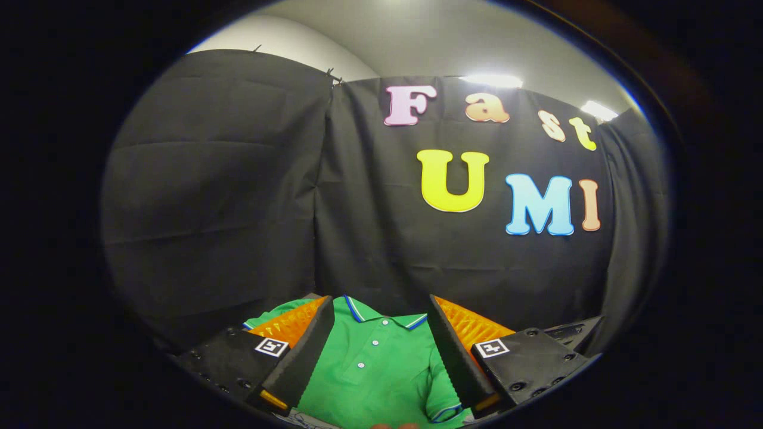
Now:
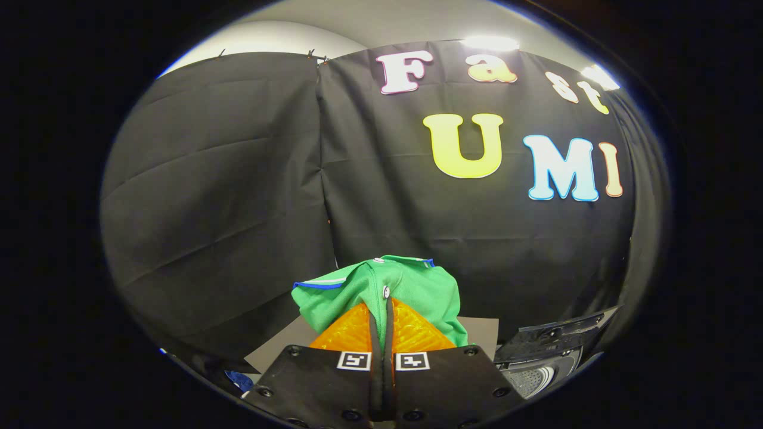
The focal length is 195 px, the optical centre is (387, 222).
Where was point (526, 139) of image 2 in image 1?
[508, 178]
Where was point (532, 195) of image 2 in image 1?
[508, 230]
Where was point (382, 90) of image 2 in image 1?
[385, 121]
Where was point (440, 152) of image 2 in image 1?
[428, 186]
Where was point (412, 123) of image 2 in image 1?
[407, 155]
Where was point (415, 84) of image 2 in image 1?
[415, 119]
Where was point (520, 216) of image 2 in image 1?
[496, 249]
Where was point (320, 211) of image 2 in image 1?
[308, 226]
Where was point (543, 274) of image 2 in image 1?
[518, 304]
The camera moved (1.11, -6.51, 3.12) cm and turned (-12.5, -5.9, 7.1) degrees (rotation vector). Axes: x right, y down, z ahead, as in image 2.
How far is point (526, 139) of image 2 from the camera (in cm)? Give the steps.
In image 1: (508, 178)
Lens distortion: too large to triangulate
Depth ≈ 56.3 cm
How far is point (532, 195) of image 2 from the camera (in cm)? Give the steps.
In image 1: (508, 230)
Lens distortion: too large to triangulate
Depth ≈ 61.5 cm
